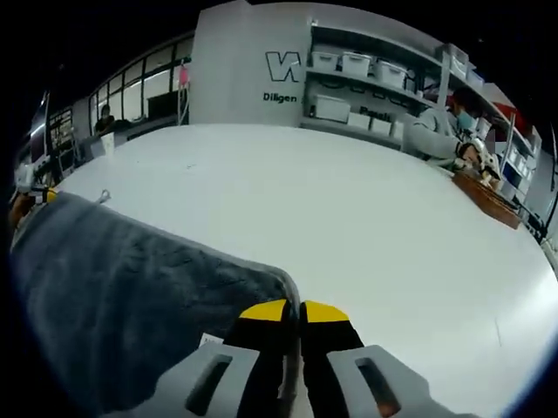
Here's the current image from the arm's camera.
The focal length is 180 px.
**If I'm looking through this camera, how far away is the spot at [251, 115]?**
2253 millimeters

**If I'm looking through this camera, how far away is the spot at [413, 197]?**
307 millimeters

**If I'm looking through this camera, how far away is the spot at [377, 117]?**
2000 millimeters

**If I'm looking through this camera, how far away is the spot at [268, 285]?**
128 millimeters

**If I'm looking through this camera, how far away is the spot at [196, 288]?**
117 millimeters

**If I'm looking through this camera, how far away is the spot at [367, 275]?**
150 millimeters

